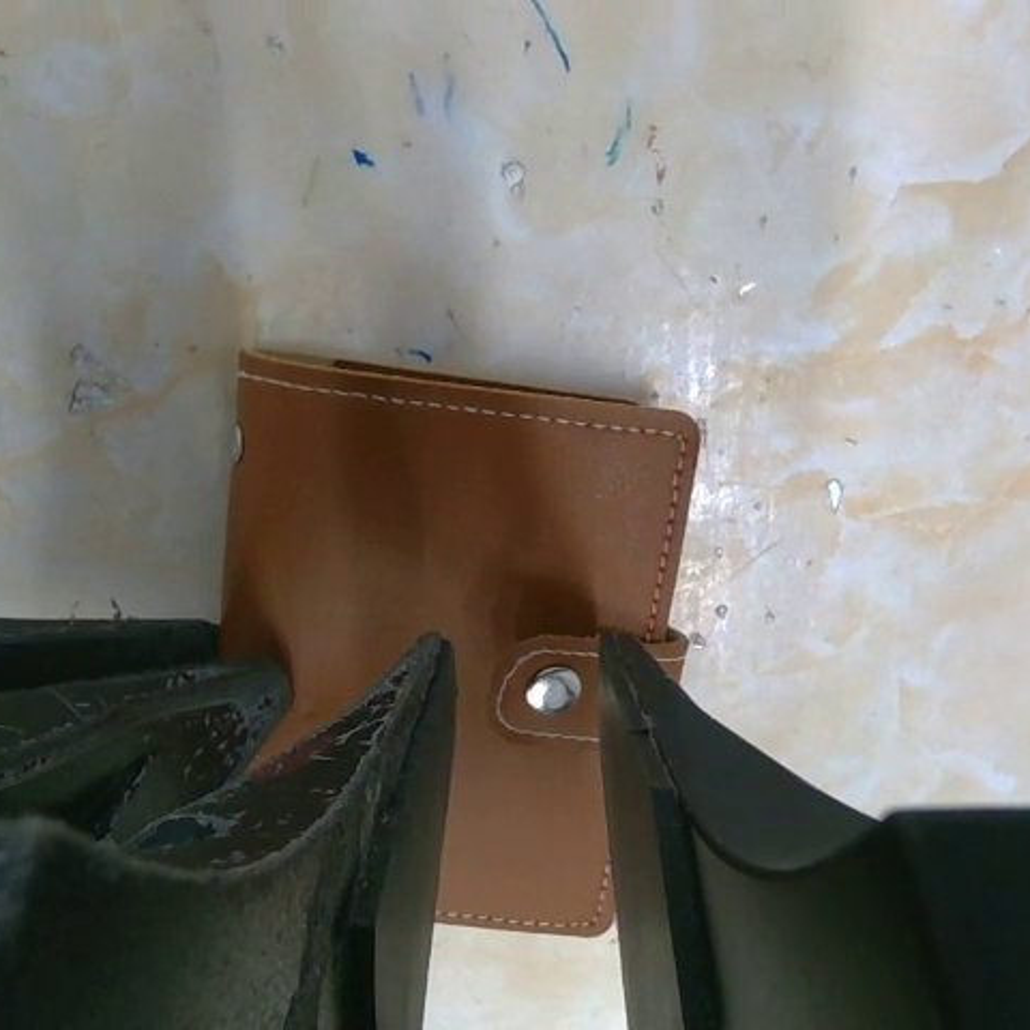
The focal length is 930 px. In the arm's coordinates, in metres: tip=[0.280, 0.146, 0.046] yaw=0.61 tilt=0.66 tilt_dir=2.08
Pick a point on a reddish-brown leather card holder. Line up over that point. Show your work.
Reddish-brown leather card holder: at (462, 505)
Spot straight below the gripper: (523, 609)
Offset right in the picture ≈ -0.011 m
Offset up in the picture ≈ 0.020 m
Picture right, in the arm's axes = (cos(yaw), sin(yaw)) = (cos(0.61), sin(0.61)) = (0.820, 0.573)
Picture up, in the arm's axes = (-sin(yaw), cos(yaw)) = (-0.573, 0.820)
Move = offset right * picture right + offset up * picture up = -0.011 * (0.820, 0.573) + 0.020 * (-0.573, 0.820) = (-0.020, 0.010) m
Goal = tip + move = (0.280, 0.146) + (-0.020, 0.010) = (0.260, 0.156) m
Length of the move = sqrt((-0.020)^2 + 0.010^2) = 0.022 m
Lined up to begin with (within 0.02 m)? 0.022 >= 0.02, so no
